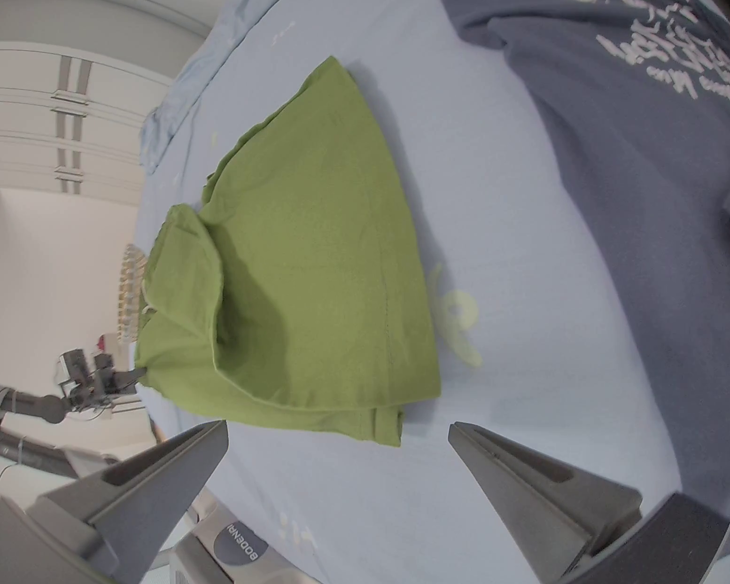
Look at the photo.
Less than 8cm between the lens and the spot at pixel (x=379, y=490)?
no
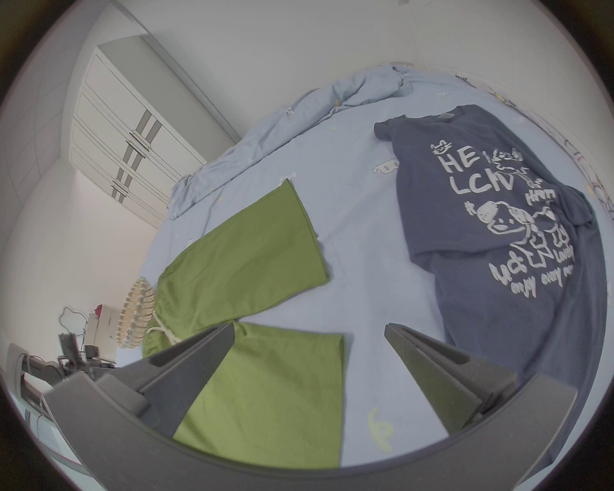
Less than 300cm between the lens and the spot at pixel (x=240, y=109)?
yes
